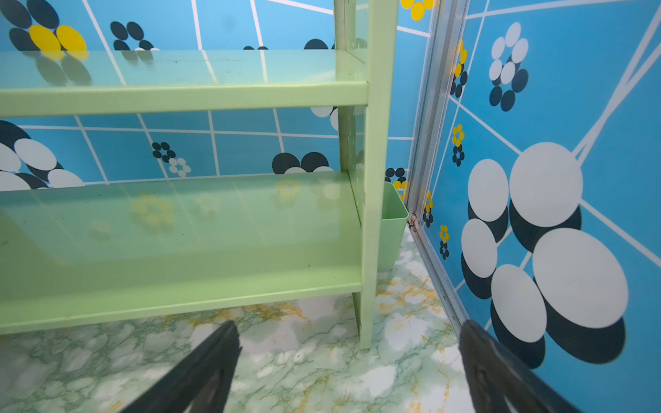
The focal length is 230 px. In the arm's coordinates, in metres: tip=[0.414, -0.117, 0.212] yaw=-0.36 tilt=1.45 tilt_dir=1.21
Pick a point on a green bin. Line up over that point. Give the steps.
Green bin: at (393, 229)
Where the gripper would land: (344, 406)
Offset right in the picture: about 0.065 m
Offset up in the picture: about 0.184 m
Picture right, in the arm's axes = (cos(yaw), sin(yaw)) = (cos(-0.36), sin(-0.36)) = (0.936, -0.352)
Picture up, in the arm's axes = (-sin(yaw), cos(yaw)) = (0.352, 0.936)
Move = offset right * picture right + offset up * picture up = 0.065 * (0.936, -0.352) + 0.184 * (0.352, 0.936) = (0.126, 0.149) m
Goal = tip + move = (0.414, -0.117) + (0.126, 0.149) = (0.540, 0.032) m
Length of the move = sqrt(0.126^2 + 0.149^2) = 0.195 m
Lined up to begin with (within 0.02 m)? 0.195 >= 0.02, so no
